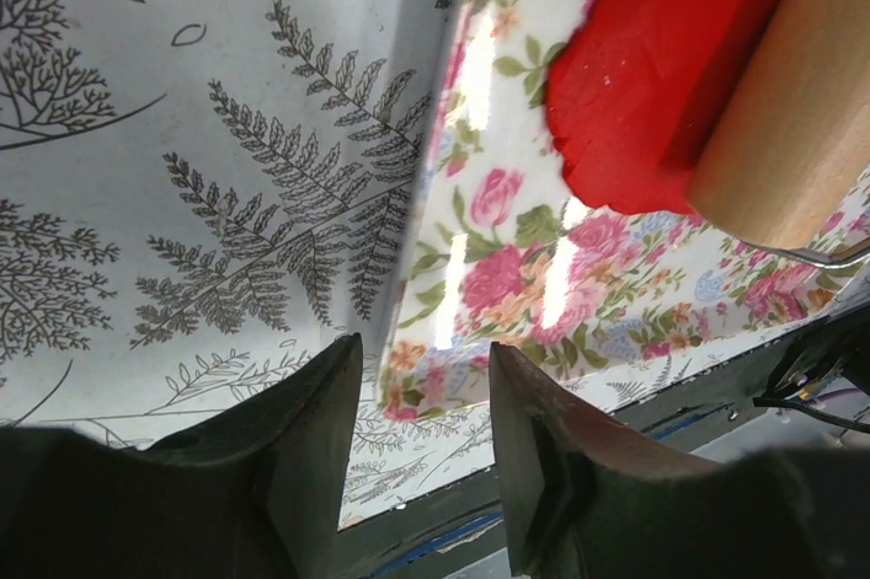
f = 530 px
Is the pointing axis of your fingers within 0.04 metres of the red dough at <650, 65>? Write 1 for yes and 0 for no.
0
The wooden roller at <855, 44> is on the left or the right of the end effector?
right
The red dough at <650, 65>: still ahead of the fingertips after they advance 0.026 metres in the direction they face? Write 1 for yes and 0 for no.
1
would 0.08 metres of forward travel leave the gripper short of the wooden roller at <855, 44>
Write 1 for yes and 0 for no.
0
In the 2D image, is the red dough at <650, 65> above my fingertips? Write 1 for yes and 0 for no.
1
